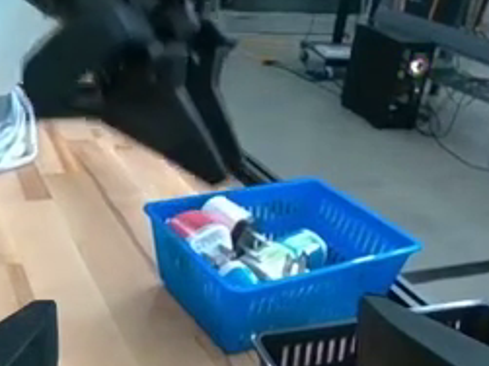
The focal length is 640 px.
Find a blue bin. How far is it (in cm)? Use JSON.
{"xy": [300, 300], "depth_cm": 37.9}
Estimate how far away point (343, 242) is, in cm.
45.9
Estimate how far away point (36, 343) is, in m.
0.092
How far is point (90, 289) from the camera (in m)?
0.440
